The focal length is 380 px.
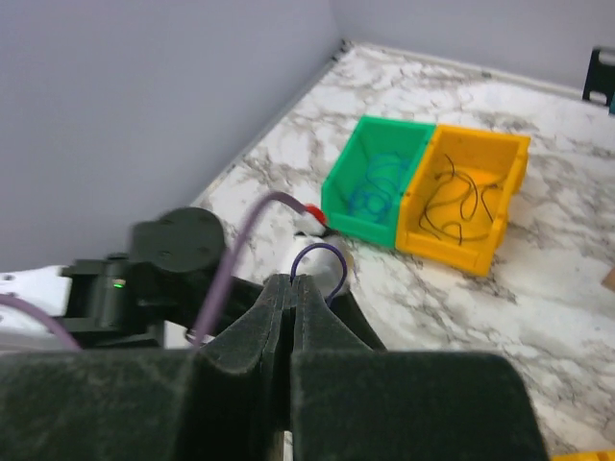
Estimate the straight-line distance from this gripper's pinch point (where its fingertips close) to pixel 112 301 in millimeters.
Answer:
218

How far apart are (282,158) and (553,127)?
44.8 cm

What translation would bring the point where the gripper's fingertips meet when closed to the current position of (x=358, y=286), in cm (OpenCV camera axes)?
(7.6, 5.7, 38.9)

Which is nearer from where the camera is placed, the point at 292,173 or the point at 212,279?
the point at 212,279

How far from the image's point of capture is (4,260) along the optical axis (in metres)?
0.611

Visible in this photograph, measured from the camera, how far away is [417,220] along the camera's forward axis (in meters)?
0.526

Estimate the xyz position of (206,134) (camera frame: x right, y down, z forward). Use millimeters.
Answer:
(-208, -195, 753)

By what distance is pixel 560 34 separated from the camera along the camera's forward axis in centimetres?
52.9

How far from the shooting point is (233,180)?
74.4cm

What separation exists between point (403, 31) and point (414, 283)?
1.680ft

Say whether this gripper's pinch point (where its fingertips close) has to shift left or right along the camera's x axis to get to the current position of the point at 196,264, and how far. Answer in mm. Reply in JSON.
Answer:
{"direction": "left", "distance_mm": 72}

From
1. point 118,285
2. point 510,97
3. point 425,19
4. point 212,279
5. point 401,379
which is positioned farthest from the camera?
point 425,19

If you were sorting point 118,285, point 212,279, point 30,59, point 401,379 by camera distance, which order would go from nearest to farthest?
point 401,379 → point 212,279 → point 118,285 → point 30,59

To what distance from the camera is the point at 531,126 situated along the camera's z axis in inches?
22.28

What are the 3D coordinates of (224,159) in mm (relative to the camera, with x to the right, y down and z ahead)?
(-184, -156, 810)

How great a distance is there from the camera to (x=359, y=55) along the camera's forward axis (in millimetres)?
801

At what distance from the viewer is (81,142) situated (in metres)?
0.606

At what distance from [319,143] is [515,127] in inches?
12.89

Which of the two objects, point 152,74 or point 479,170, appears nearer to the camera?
point 479,170

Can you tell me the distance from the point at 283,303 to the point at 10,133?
627mm

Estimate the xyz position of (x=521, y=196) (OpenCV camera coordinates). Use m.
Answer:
(0.292, -0.050, 0.518)

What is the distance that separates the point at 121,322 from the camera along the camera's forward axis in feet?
0.969

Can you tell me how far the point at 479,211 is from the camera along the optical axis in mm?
523

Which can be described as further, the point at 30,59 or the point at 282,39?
the point at 282,39

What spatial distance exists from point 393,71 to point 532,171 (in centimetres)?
34.5

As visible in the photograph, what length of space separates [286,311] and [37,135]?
0.636m

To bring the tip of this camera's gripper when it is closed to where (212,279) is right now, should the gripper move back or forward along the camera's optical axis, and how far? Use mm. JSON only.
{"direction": "forward", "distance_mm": 122}
